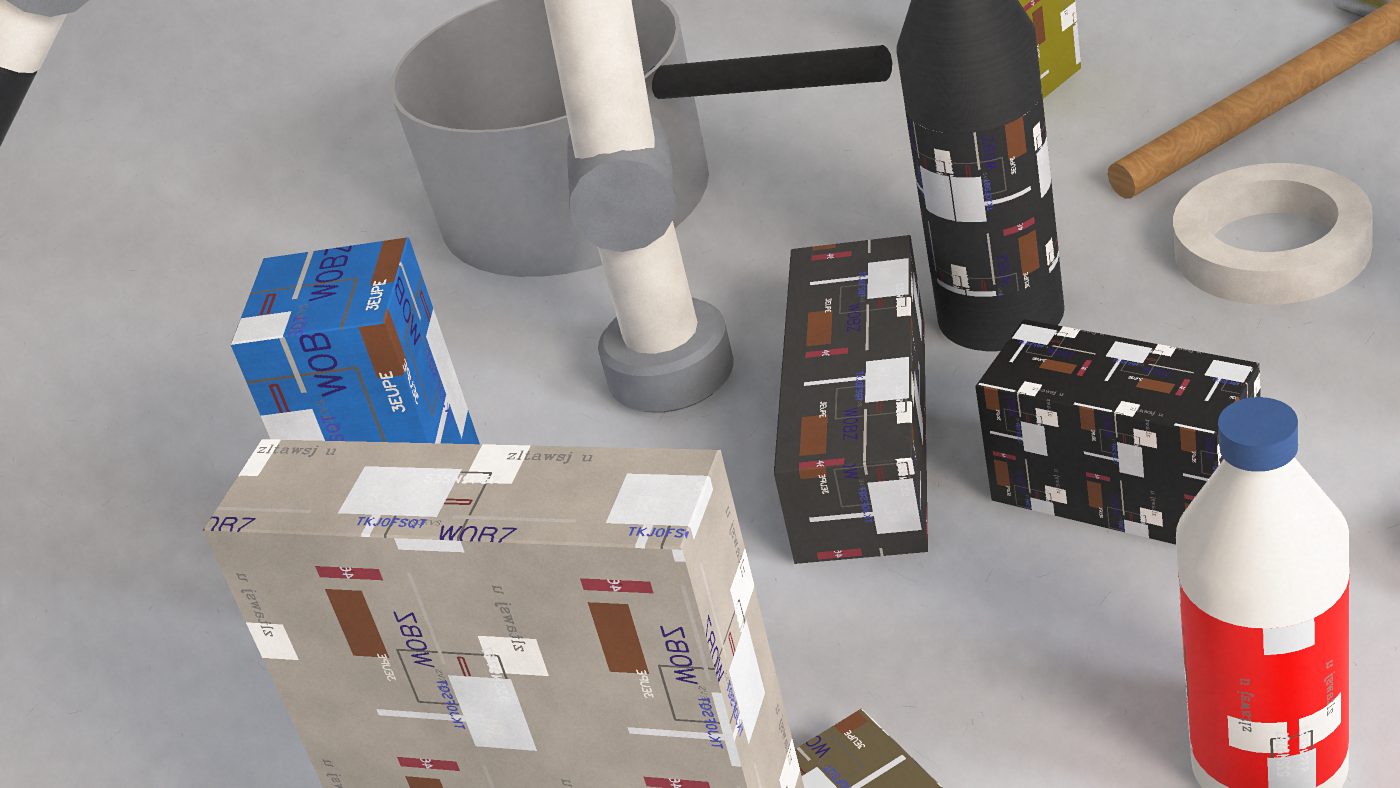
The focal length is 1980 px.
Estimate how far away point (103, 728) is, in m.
1.06
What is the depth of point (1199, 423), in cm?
95.7
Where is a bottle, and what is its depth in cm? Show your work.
Pixel: (1264, 612)
Endpoints: (1179, 592), (1348, 592)
Span in pixels = 1348 - 1179 = 169 px
True span ~ 6.6 cm
Distance = focal length * true span / span in pixels = 1980 * 6.6 / 169 = 77.3 cm
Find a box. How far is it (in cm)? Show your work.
Pixel: (1105, 425)
Endpoints: (1092, 524), (1127, 338)
Span in pixels = sqrt((1127 - 1092)**2 + (524 - 338)**2) = 189 px
True span ~ 9.9 cm
Distance = focal length * true span / span in pixels = 1980 * 9.9 / 189 = 103.7 cm
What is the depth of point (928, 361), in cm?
116.9
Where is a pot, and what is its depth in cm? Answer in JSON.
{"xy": [525, 168], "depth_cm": 126.9}
